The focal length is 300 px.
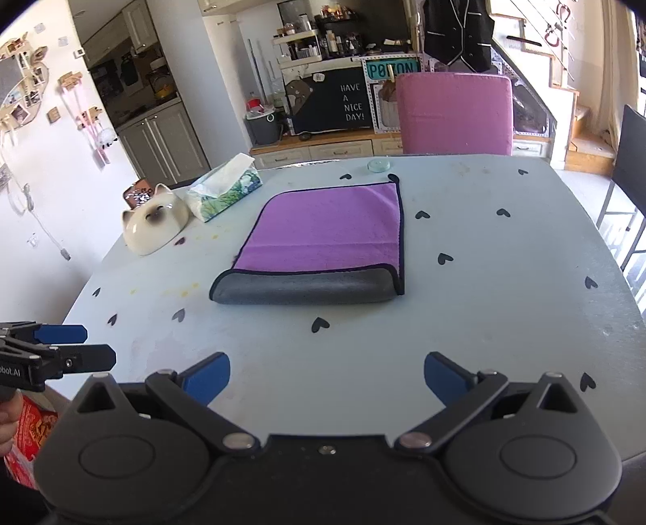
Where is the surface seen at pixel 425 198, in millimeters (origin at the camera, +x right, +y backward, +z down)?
(190, -558, -162)

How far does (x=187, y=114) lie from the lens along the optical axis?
2.04 m

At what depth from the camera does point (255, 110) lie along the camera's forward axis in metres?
2.11

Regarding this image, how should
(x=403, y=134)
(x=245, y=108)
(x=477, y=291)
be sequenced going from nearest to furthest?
(x=477, y=291)
(x=403, y=134)
(x=245, y=108)

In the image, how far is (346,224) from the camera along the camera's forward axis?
0.54m

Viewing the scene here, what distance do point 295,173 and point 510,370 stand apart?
648 millimetres

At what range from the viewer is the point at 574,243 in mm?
401

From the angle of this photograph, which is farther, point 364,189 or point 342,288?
point 364,189

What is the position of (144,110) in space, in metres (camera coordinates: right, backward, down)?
(-1.719, -2.075, -1.579)

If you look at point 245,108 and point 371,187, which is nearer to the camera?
point 371,187

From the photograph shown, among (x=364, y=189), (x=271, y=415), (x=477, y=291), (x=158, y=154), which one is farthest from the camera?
(x=158, y=154)

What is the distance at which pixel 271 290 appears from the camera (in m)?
0.44

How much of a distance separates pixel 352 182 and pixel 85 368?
611mm

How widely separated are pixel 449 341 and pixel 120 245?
0.85 m

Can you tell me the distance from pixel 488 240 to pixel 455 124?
1.56 metres

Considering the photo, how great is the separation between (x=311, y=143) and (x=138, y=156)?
1791mm

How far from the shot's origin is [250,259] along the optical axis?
526 millimetres

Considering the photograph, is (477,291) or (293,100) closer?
(477,291)

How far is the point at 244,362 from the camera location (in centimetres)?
39.2

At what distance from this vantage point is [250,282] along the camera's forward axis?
460 millimetres

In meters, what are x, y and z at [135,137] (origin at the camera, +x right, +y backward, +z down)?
(-1.864, -2.209, -1.380)

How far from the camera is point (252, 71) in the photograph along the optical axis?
2083 mm

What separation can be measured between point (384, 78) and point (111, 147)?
67.04 inches
